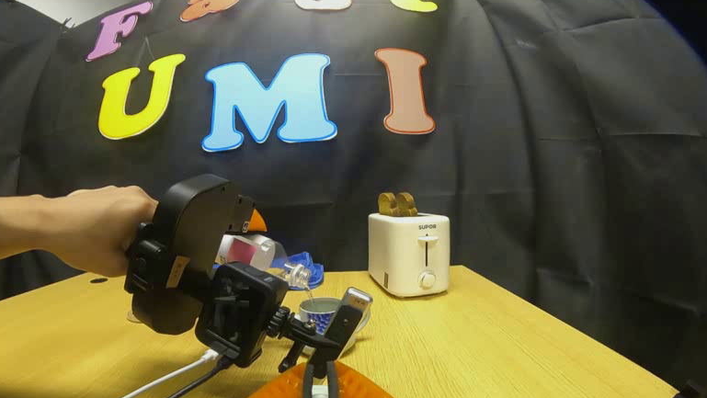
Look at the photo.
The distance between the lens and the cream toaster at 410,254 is 20.4in.
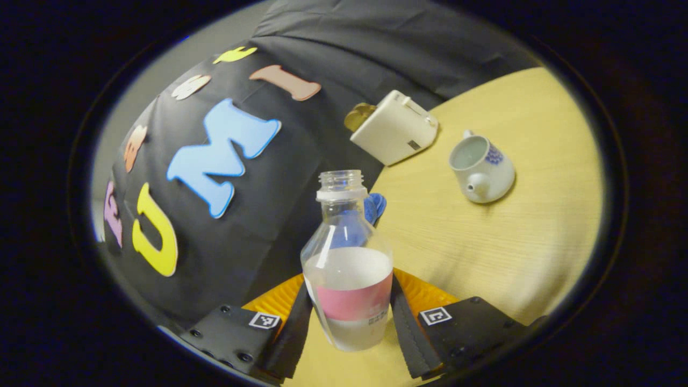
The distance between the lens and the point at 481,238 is 5.5in.
